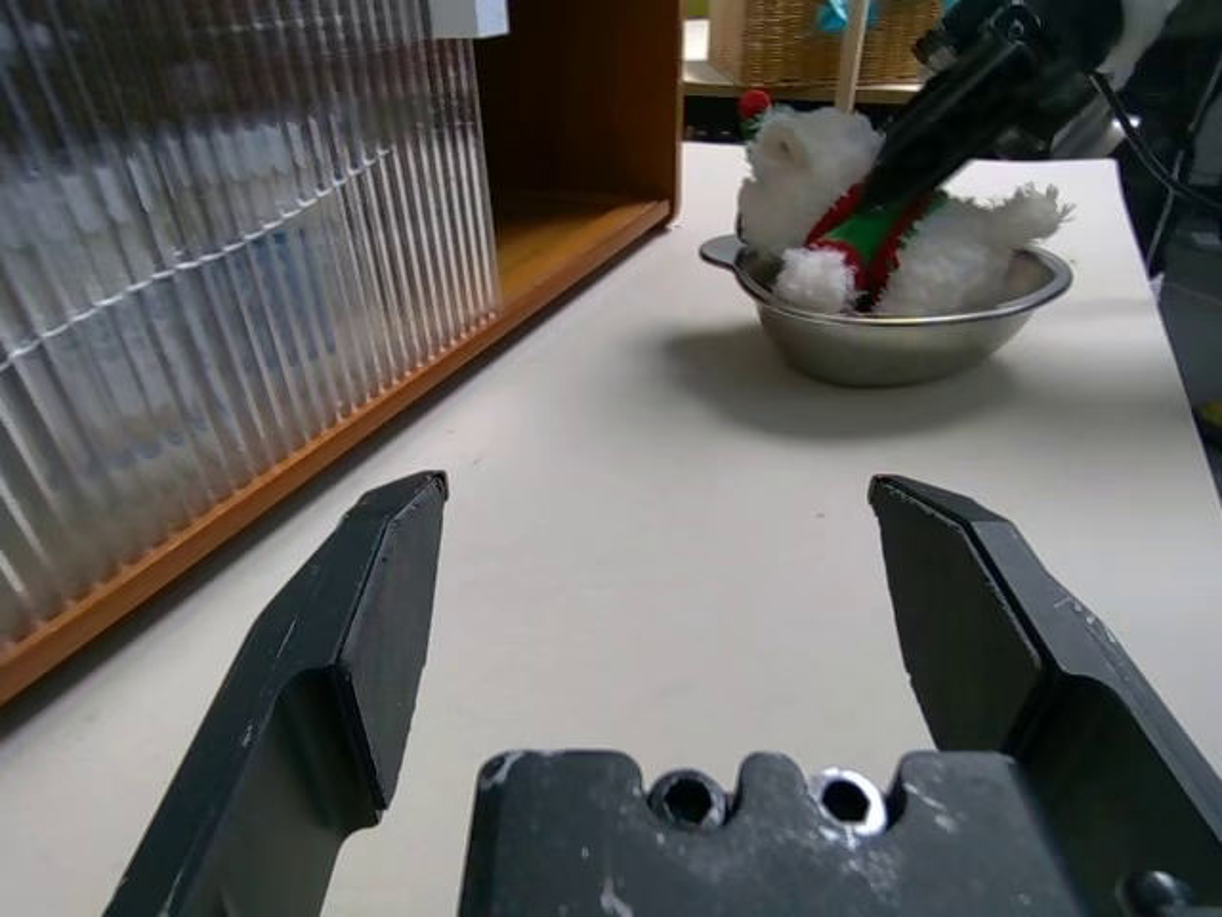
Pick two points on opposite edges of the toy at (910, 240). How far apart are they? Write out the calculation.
Real size ≈ 12.1 cm
Edge pixels: (745, 179), (1004, 276)
Apparent size = sqrt((1004 - 745)^2 + (276 - 179)^2) = 277 px
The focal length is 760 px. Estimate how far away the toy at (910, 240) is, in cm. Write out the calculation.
Depth = focal length * real size / apparent size = 760 * 12.1 / 277 = 33.2 cm
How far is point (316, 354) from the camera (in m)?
0.25
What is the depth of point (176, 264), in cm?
20.4
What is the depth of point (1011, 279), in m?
0.33
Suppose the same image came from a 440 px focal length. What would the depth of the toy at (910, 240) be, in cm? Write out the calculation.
Depth = focal length * real size / apparent size = 440 * 12.1 / 277 = 19.2 cm
